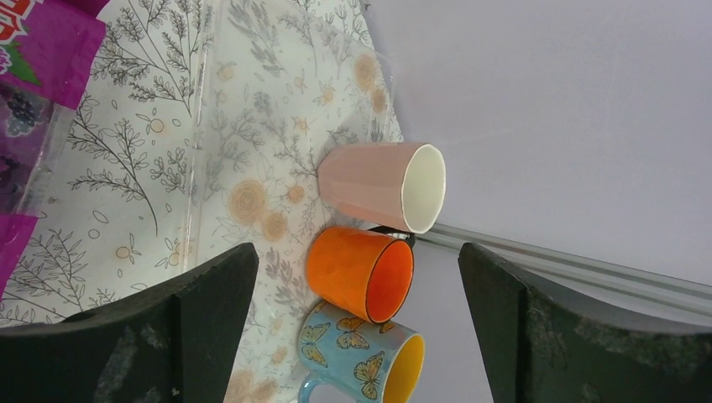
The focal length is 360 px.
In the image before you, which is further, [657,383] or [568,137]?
[568,137]

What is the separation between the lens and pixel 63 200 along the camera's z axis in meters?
0.21

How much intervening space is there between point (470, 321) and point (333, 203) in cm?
29.9

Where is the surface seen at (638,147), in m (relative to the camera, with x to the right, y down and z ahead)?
(0.268, -0.056, 0.345)

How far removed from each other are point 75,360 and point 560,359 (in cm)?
8.9

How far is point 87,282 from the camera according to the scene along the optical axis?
9.11 inches

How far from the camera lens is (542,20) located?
0.31 metres

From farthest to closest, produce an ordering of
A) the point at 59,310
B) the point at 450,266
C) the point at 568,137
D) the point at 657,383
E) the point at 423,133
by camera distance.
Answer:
the point at 450,266
the point at 423,133
the point at 568,137
the point at 59,310
the point at 657,383

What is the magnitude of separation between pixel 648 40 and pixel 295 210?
33.2 centimetres

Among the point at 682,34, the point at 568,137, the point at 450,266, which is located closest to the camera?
the point at 682,34

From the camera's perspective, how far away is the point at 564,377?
0.07 metres

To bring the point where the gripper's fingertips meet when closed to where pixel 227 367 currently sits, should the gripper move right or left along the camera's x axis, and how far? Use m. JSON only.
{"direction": "left", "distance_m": 0.043}

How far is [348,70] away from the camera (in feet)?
1.27

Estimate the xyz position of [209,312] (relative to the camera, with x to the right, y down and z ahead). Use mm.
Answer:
(-43, 31, 104)

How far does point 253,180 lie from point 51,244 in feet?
0.47

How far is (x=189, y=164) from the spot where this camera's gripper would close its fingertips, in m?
0.18

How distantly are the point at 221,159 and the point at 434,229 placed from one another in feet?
1.33

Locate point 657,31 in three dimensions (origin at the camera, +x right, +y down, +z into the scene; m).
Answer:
(0.230, -0.134, 0.277)

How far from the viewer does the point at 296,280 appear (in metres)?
0.38

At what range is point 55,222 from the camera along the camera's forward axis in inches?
8.38

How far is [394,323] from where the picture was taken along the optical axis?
0.37 meters

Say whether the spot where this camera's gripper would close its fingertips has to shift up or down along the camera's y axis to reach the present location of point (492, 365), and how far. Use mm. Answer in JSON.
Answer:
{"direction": "down", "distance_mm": 33}

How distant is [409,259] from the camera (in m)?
0.39

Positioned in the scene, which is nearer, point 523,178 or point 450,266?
point 523,178

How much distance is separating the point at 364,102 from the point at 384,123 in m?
0.05

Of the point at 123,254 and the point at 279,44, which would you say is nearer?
the point at 123,254

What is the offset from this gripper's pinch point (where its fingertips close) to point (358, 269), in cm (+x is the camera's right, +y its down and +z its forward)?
(0.0, 4.1, 19.3)
